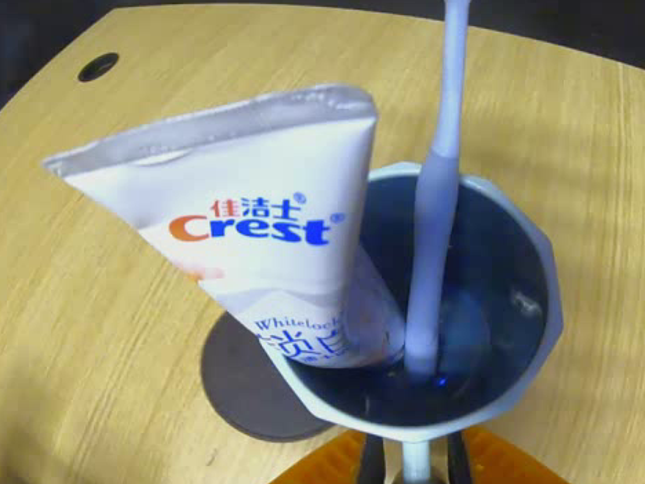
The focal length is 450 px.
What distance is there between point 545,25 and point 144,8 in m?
0.468

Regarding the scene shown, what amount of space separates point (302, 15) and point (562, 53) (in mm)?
239

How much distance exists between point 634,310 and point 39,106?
57.0 cm

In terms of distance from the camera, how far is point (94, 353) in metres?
0.239

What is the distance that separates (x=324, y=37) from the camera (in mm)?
343

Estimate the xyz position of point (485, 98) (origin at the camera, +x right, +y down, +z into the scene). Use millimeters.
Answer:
(110, -114, 277)

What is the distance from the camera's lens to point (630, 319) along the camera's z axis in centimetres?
18.5

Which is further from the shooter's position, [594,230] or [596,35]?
[596,35]

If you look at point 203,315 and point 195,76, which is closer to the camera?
point 203,315

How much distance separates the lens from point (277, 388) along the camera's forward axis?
0.208 metres

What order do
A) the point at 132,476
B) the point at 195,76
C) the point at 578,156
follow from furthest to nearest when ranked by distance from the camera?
1. the point at 195,76
2. the point at 578,156
3. the point at 132,476

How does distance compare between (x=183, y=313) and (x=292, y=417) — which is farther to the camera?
(x=183, y=313)

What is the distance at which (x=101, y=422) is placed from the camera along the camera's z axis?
0.217 metres

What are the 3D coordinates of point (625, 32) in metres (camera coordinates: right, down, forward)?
(0.237, -0.198, 0.260)

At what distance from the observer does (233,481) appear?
0.620 feet

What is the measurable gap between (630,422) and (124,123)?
1.384ft

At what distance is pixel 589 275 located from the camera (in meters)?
0.203

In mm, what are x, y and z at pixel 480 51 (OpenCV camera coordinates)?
(119, -172, 304)

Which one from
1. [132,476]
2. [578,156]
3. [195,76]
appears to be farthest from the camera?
[195,76]

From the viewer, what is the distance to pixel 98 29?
18.24 inches

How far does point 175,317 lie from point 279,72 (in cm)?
22.3

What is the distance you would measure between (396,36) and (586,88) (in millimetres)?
163

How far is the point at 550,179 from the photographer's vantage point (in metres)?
0.236
